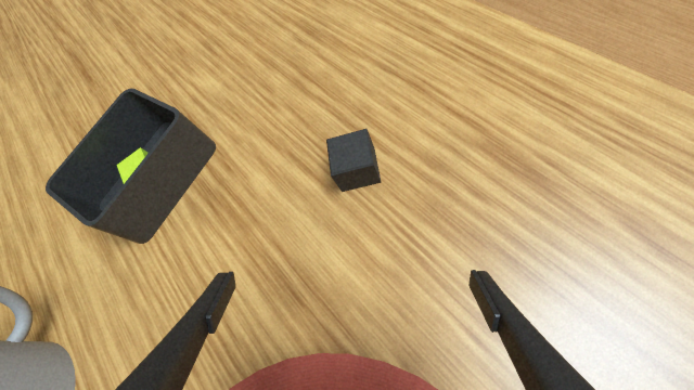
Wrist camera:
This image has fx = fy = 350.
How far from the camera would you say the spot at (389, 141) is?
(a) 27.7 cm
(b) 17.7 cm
(a) 27.7 cm

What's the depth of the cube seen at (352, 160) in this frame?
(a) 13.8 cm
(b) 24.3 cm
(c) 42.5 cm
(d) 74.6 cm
(b) 24.3 cm

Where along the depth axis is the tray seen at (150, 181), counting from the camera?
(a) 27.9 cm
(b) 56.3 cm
(a) 27.9 cm

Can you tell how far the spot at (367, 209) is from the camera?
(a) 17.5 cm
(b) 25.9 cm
(b) 25.9 cm

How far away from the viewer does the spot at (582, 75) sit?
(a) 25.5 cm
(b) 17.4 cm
(a) 25.5 cm

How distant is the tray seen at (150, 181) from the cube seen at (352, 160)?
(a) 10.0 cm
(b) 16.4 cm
(b) 16.4 cm

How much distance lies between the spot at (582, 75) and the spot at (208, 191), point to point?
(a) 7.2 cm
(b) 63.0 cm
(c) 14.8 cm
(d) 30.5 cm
(d) 30.5 cm

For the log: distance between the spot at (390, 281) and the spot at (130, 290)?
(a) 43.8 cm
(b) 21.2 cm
(b) 21.2 cm

